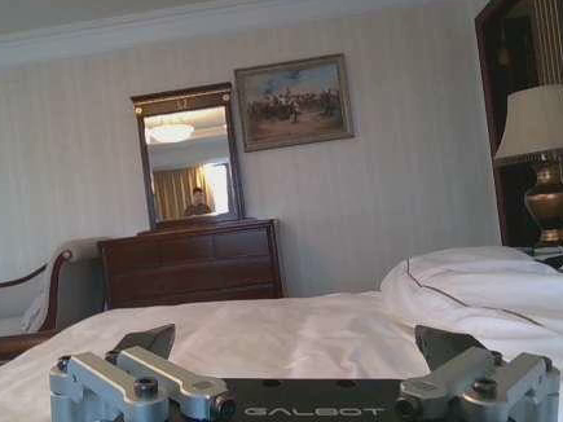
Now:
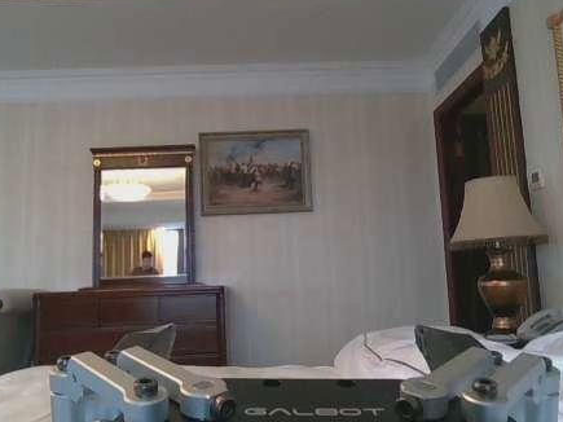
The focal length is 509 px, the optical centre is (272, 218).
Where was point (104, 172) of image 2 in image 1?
[146, 119]
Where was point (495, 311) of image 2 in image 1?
[543, 224]
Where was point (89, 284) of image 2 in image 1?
[147, 227]
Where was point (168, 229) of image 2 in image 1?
[216, 165]
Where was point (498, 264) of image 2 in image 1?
[545, 177]
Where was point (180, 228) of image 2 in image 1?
[226, 163]
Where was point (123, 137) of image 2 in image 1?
[161, 82]
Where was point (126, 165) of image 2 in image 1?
[166, 109]
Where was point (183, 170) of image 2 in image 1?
[222, 108]
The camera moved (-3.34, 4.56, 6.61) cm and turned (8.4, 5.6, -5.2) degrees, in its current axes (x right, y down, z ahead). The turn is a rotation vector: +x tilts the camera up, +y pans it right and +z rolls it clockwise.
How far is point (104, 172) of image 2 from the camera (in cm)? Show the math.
In image 1: (146, 119)
Lens distortion: small
With the camera's turn undone = (146, 119) rotated by (-8.4, -5.6, 5.2) degrees = (101, 180)
Shift in y = 180 - 172 = 8 px, too small to triangulate
Estimated depth ~ 343.9 cm
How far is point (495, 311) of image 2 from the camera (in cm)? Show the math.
In image 1: (543, 224)
Lens distortion: small
With the camera's turn undone = (543, 224) rotated by (-8.4, -5.6, 5.2) degrees = (481, 319)
Shift in x = 481 - 495 = -14 px
Pixels from centre = 481 - 272 = 209 px
Depth = (focal length * move right - pixels from centre * move ahead) / shift = (509 * (-3.34) - 209 * 6.61) / (-14) = (-1700.06 - 1381.49) / (-14) = -3081.55 / (-14) = 220.1 cm
